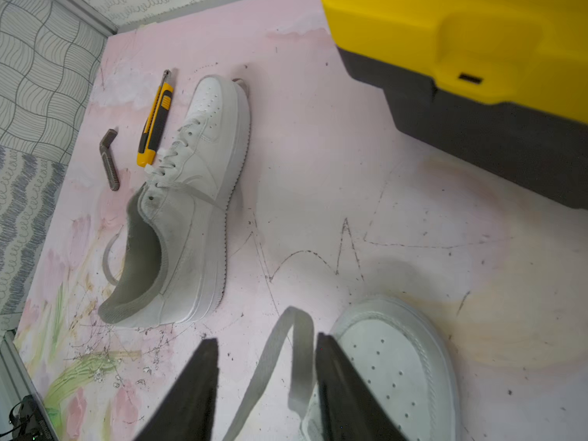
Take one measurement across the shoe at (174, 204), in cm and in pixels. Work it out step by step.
Actual size ≈ 25.3 cm
Opposite edges: (154, 326), (193, 92)
Apparent size = sqrt((193 - 154)^2 + (326 - 92)^2) = 237 px
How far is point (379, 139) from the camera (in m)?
0.247
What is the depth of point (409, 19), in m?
0.095
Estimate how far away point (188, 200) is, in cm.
26.5
